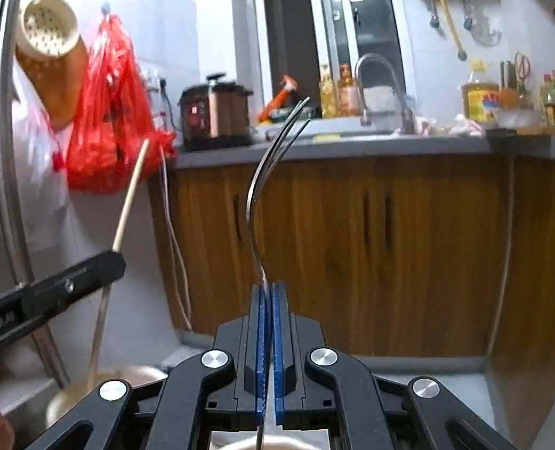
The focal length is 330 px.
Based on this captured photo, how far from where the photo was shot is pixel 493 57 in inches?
42.29

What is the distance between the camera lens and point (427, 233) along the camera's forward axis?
0.87m

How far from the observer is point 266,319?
105 millimetres

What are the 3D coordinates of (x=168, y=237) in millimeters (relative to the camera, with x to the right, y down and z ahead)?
(-409, 50, 1187)

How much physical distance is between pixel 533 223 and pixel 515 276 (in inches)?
7.55

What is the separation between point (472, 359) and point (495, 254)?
383mm

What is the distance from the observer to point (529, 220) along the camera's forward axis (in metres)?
0.63

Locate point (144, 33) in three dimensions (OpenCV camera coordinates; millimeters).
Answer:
(-527, -762, 1070)

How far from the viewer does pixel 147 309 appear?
1160mm

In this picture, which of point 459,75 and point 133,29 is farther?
point 459,75

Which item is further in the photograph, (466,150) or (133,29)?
(133,29)

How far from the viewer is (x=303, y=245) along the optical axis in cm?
101.0

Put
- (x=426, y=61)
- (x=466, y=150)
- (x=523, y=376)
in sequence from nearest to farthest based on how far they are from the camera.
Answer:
(x=523, y=376)
(x=466, y=150)
(x=426, y=61)

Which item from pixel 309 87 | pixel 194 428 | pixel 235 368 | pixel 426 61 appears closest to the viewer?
pixel 194 428

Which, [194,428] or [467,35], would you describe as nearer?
[194,428]

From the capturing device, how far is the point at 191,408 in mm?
63

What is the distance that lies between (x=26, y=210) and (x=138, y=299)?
64.0 cm

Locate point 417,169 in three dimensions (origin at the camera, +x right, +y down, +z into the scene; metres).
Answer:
(0.388, -0.152, 0.841)

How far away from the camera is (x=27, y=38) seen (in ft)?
1.79

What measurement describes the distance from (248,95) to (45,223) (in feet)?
2.88

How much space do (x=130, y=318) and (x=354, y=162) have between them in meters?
0.93

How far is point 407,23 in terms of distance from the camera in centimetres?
121.6

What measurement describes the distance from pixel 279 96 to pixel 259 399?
164.4cm
